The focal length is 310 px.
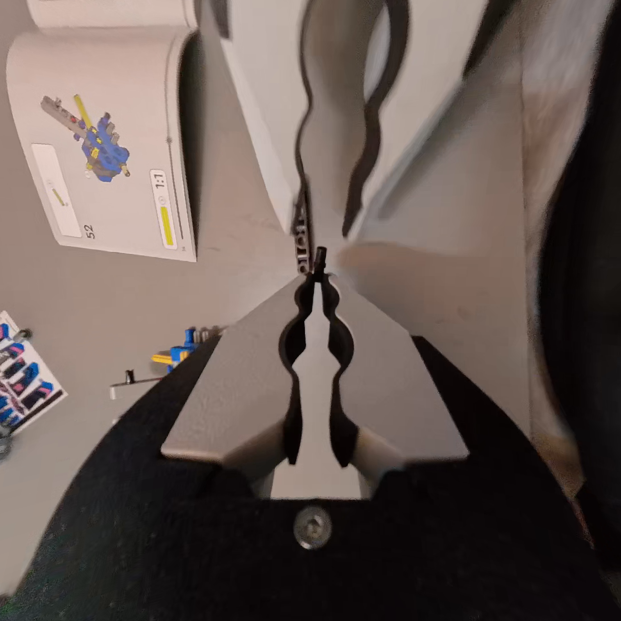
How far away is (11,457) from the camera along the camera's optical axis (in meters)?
0.273

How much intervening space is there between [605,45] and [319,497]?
0.313 meters

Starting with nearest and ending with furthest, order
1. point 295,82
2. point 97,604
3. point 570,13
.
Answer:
point 97,604 < point 295,82 < point 570,13

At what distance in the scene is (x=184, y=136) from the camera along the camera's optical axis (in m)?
0.189

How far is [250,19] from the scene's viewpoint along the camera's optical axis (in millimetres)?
82

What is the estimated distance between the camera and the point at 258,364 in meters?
0.087

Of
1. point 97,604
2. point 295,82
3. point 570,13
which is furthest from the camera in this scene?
point 570,13

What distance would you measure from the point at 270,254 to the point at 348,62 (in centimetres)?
10.9

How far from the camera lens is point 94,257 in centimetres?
21.8

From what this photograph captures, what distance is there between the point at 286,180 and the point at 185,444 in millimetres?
87

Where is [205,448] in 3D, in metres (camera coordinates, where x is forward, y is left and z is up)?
(0.066, 0.022, -0.029)

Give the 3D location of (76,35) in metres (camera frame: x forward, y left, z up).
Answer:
(0.180, 0.132, 0.155)

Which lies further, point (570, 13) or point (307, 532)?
point (570, 13)

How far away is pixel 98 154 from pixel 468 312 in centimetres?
23.1

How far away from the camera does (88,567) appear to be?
0.048 m

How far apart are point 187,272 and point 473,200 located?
0.174 m

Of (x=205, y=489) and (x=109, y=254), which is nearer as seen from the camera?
(x=205, y=489)

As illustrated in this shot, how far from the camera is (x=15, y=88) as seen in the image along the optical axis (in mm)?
181

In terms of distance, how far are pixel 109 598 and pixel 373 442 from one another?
1.90 inches

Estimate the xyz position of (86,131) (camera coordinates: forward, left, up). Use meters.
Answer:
(0.181, 0.127, 0.101)

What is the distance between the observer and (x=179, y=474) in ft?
0.202

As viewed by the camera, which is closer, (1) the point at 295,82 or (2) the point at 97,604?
(2) the point at 97,604

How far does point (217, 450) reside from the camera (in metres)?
0.065
